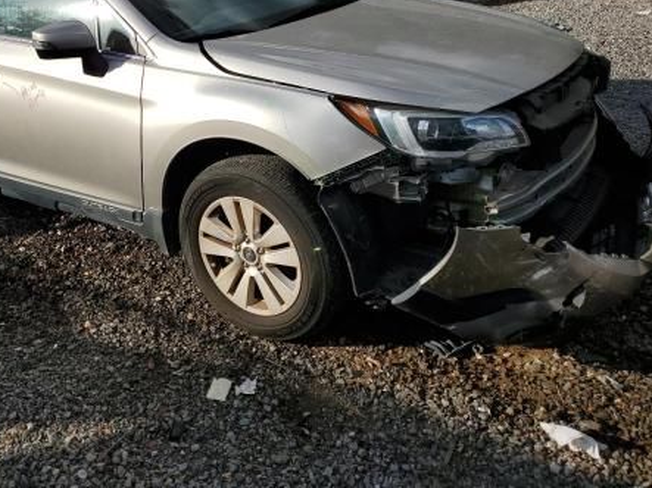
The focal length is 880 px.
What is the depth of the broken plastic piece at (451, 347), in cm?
344.7
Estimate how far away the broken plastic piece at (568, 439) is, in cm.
287.9
